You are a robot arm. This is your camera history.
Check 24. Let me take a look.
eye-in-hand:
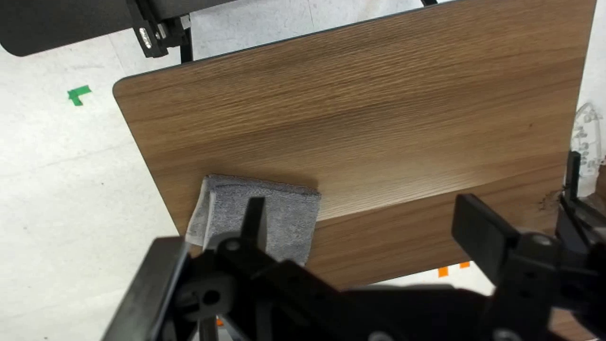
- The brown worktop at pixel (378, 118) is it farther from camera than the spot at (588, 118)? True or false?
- False
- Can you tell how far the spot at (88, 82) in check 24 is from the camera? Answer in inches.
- 40.3 inches
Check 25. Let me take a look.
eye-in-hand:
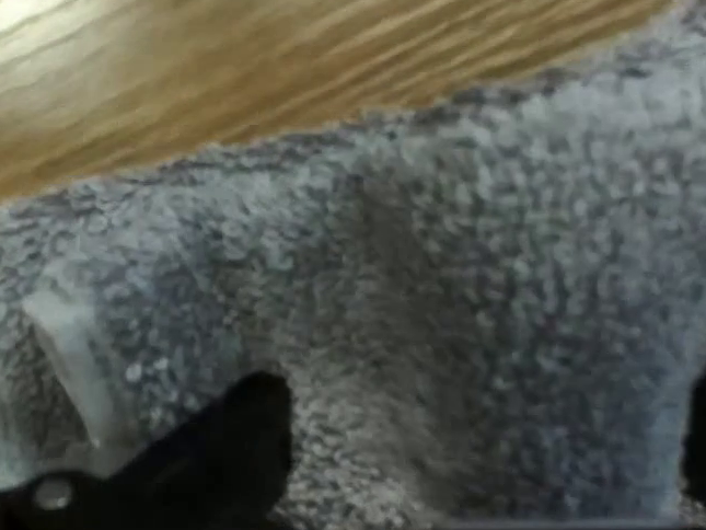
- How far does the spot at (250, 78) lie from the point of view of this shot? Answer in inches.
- 5.8 inches
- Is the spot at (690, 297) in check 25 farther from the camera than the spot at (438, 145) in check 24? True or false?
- False
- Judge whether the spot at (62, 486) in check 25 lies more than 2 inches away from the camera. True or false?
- True
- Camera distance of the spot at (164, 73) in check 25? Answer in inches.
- 5.8 inches
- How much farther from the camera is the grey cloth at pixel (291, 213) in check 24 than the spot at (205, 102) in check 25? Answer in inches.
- 14.3 inches
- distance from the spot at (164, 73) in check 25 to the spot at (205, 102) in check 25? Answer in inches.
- 0.3 inches
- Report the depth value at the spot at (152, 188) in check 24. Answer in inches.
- 47.2 inches
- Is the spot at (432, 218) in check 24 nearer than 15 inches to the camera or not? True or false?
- False
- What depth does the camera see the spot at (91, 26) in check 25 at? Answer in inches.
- 5.6 inches
